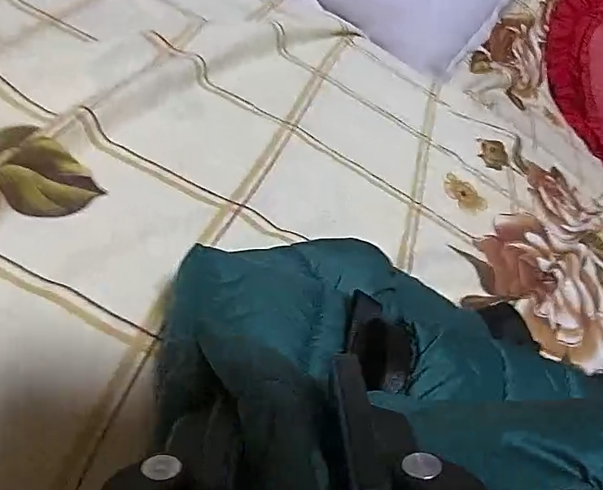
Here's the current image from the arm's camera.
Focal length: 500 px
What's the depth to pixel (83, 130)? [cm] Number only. 24.9
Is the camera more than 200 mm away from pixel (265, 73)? Yes.
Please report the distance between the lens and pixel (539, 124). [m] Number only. 0.726
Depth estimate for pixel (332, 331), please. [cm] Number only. 17.7
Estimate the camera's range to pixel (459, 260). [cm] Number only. 34.5
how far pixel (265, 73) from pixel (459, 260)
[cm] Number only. 20.2
